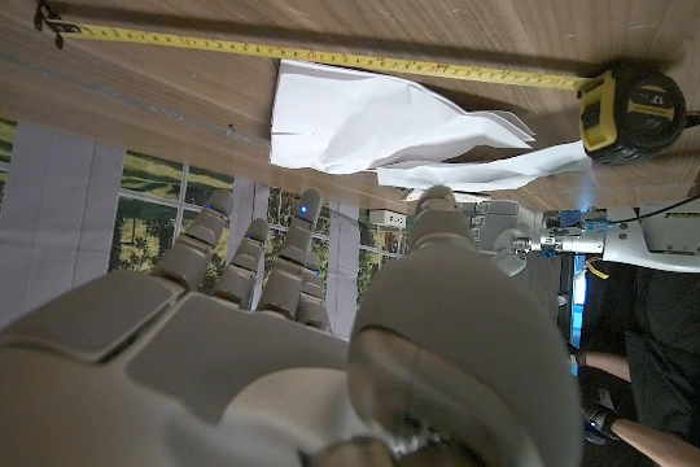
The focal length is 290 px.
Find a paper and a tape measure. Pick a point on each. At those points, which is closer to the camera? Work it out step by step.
Paper: pixel (359, 121), depth ≈ 34.3 cm
Tape measure: pixel (634, 112), depth ≈ 21.7 cm
Depths: 21.7 < 34.3
Answer: tape measure
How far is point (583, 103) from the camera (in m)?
0.24
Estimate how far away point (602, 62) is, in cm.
22.4
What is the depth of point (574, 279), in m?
1.64
